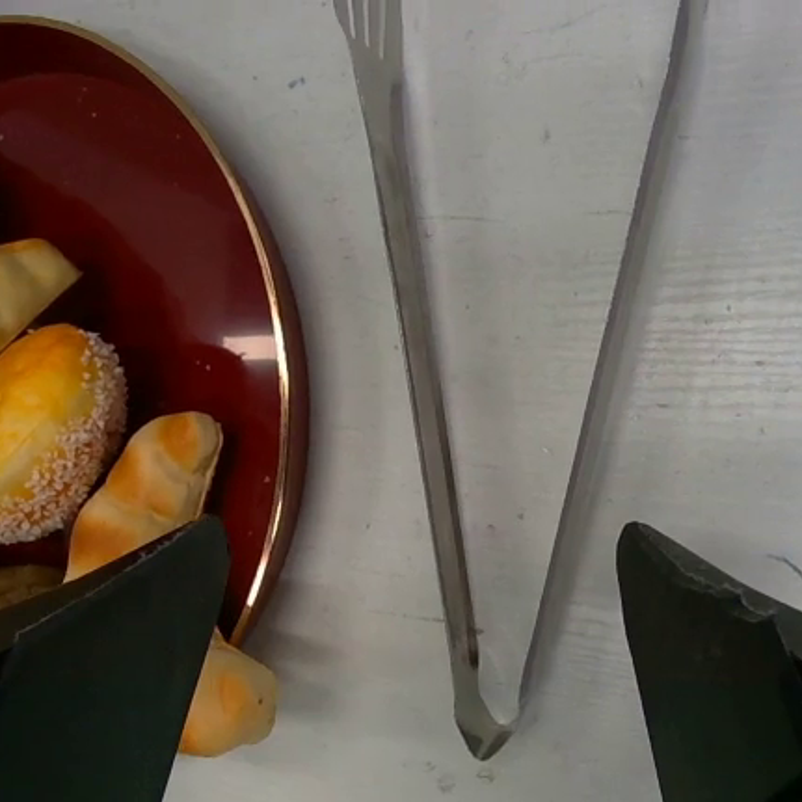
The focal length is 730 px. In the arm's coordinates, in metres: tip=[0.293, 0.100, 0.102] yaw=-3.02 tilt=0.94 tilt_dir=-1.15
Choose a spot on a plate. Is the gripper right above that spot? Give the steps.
Plate: at (97, 162)
Going straight down, the gripper lands at: (539, 509)
Gap right in the picture ≈ -0.178 m
Gap up in the picture ≈ 0.134 m
Picture right, in the arm's axes = (cos(yaw), sin(yaw)) = (cos(-3.02), sin(-3.02)) = (-0.993, -0.121)
Picture up, in the arm's axes = (-sin(yaw), cos(yaw)) = (0.121, -0.993)
Move = gap right × picture right + gap up × picture up = -0.178 × (-0.993, -0.121) + 0.134 × (0.121, -0.993) = (0.193, -0.112) m
Goal = tip + move = (0.293, 0.100) + (0.193, -0.112) = (0.486, -0.012) m
Length of the move = √(0.193² + (-0.112)²) = 0.223 m
Lined up (within 0.02 m)? 0.223 ≥ 0.02, so no
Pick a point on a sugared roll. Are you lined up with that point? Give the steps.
Sugared roll: at (0, 469)
Going straight down, the gripper lands at: (539, 509)
Gap right in the picture ≈ -0.164 m
Gap up in the picture ≈ 0.012 m
Picture right, in the arm's axes = (cos(yaw), sin(yaw)) = (cos(-3.02), sin(-3.02)) = (-0.993, -0.121)
Picture up, in the arm's axes = (-sin(yaw), cos(yaw)) = (0.121, -0.993)
Move = gap right × picture right + gap up × picture up = -0.164 × (-0.993, -0.121) + 0.012 × (0.121, -0.993) = (0.164, 0.008) m
Goal = tip + move = (0.293, 0.100) + (0.164, 0.008) = (0.457, 0.108) m
Length of the move = √(0.164² + 0.008²) = 0.164 m
Lined up (within 0.02 m)? 0.164 ≥ 0.02, so no
